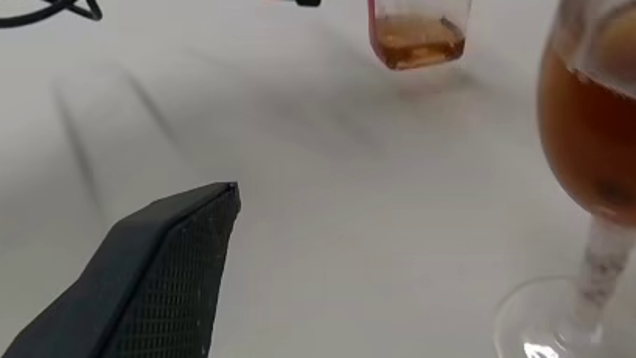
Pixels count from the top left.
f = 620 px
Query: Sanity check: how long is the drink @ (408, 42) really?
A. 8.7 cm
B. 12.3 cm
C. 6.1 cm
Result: C. 6.1 cm
